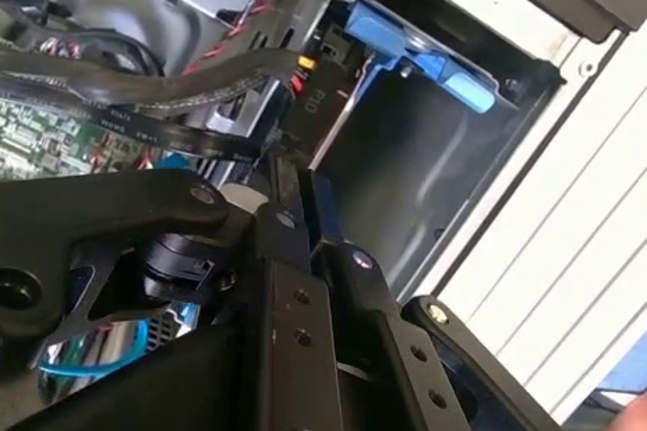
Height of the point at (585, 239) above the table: 0 cm.
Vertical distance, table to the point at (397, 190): 11 cm.
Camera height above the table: 31 cm.
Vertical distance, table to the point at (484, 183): 16 cm.
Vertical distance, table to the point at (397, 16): 15 cm.
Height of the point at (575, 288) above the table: 0 cm.
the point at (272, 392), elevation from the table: 25 cm.
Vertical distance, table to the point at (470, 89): 16 cm.
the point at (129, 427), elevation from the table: 26 cm.
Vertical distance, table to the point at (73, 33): 2 cm.
